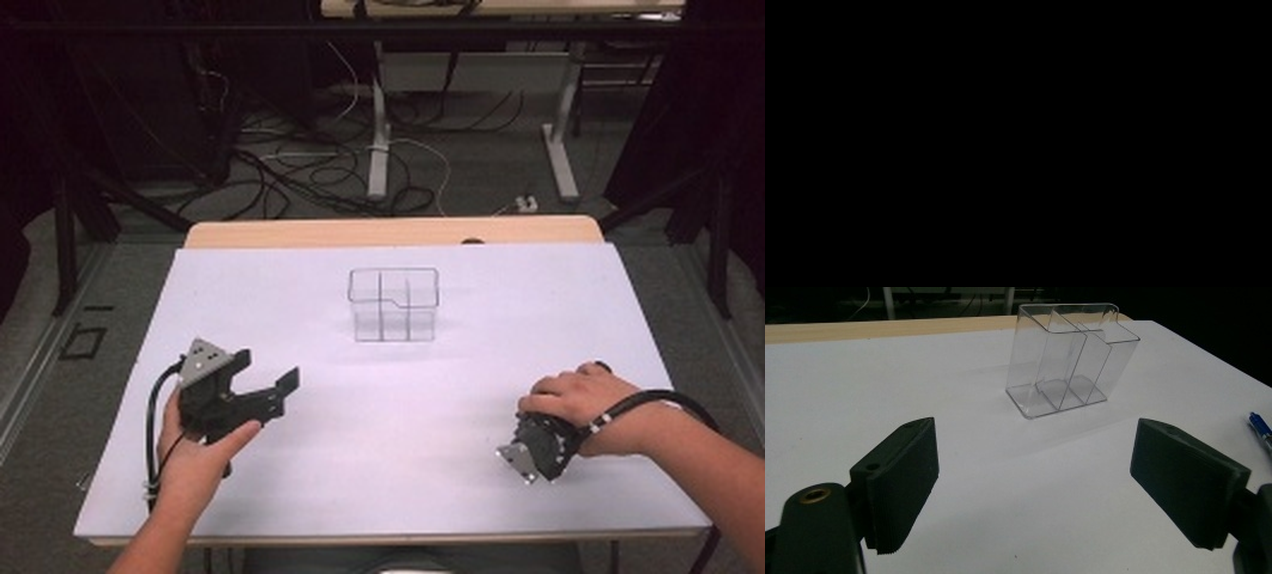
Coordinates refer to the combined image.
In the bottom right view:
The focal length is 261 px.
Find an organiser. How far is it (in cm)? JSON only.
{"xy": [1070, 359], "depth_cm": 25.2}
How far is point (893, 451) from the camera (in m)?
0.07
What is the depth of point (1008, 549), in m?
0.19
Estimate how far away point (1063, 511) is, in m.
0.22
